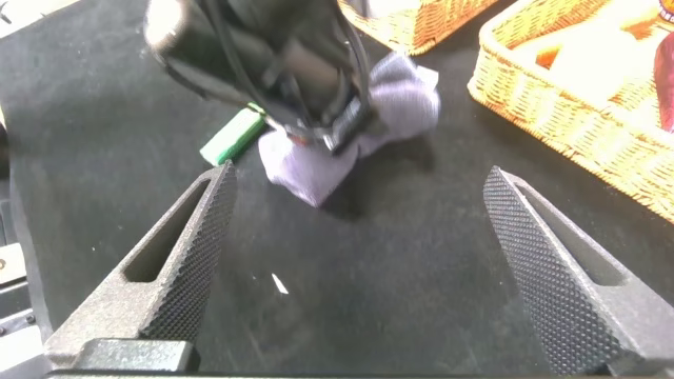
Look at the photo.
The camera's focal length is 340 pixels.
viewer distance to the spot at x=236, y=58: 191 mm
the spot at x=297, y=347 depth value: 268 mm
excess range of the spot at x=560, y=92 relative to the spot at x=560, y=266: 190 mm
distance from camera to the spot at x=159, y=337: 77 mm
